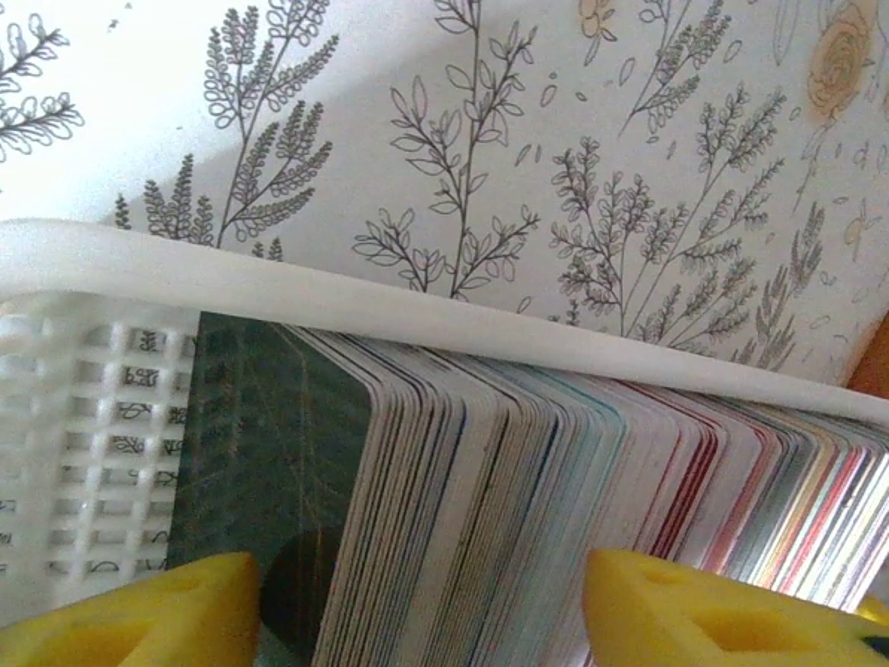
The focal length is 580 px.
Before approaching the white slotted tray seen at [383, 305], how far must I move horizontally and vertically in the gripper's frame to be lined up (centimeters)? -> Move the gripper 0.6 cm left and 4.3 cm up.
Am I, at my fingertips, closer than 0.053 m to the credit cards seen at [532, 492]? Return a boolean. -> true
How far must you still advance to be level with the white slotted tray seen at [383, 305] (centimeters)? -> Around 1.0 cm forward.
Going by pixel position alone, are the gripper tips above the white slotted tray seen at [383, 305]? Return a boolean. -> False.
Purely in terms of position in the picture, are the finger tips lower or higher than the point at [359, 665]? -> In the picture, the finger tips appear higher than the point at [359, 665].
